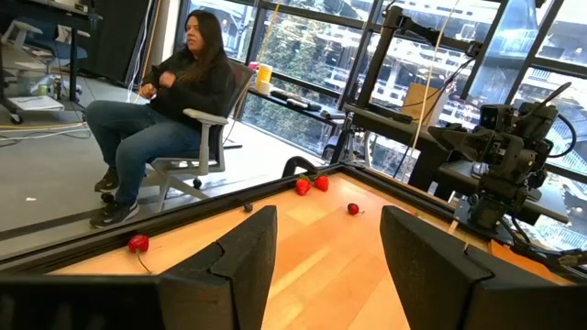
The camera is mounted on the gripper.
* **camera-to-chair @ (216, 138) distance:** 1.46 m.
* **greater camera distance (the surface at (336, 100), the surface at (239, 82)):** The surface at (336, 100).
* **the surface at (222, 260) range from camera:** 0.07 m.
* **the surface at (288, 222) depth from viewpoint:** 0.51 m.
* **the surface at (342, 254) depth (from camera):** 0.47 m.
